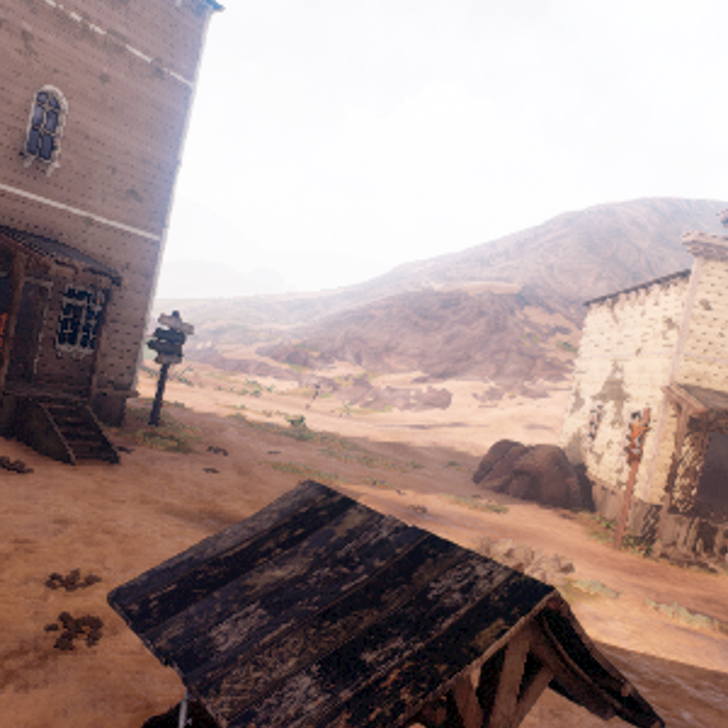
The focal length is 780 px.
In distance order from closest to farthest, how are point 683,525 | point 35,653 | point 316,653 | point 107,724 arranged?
point 316,653 → point 107,724 → point 35,653 → point 683,525

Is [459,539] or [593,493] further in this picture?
[593,493]

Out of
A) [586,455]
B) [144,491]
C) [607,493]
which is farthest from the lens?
[586,455]

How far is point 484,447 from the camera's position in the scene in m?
36.0

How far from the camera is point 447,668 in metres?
2.42

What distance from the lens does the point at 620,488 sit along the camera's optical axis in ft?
74.4

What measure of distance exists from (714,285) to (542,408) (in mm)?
22456

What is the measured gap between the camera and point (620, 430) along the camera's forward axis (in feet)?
79.2

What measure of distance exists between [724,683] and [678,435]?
9.96 meters

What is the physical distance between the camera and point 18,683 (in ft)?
18.5

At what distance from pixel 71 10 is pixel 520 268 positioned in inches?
2256

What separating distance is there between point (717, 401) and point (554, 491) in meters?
6.08

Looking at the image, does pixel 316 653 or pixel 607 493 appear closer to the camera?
pixel 316 653

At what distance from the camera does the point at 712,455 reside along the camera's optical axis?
29.0 m

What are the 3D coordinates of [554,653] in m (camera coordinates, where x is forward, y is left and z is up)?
(2.87, -0.69, -1.07)

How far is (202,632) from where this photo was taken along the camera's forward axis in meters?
2.85

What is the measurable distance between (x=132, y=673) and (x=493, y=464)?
20349 millimetres

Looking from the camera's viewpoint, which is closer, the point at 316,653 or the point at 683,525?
the point at 316,653

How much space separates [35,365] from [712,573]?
16.0 meters

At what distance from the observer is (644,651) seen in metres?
10.6

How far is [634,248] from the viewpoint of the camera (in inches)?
2736

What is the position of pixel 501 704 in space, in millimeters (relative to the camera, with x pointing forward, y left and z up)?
(2702, -469, -1190)

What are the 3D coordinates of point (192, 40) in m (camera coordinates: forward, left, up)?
(19.61, 4.37, 8.14)
